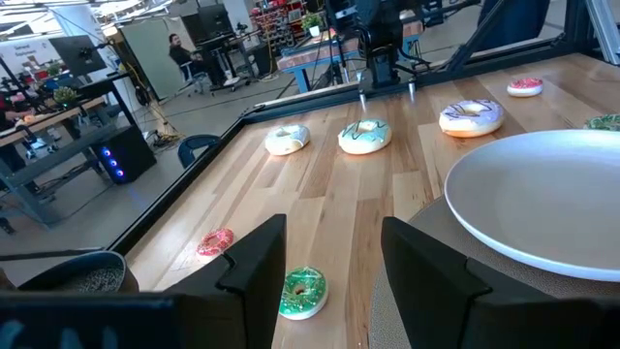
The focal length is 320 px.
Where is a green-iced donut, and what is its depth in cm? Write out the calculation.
Position in the image: (365, 136)
Opposite edges: (338, 142), (390, 131)
Size in pixels = sqrt((390 - 338)^2 + (142 - 131)^2) = 53 px
Real size: about 8.4 cm
Depth = focal length * real size / size in pixels = 320 * 8.4 / 53 = 50.7 cm
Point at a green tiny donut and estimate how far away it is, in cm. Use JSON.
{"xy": [302, 290], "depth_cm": 26.8}
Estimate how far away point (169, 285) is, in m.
0.35
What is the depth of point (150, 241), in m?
0.45
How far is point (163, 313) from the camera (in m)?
0.03
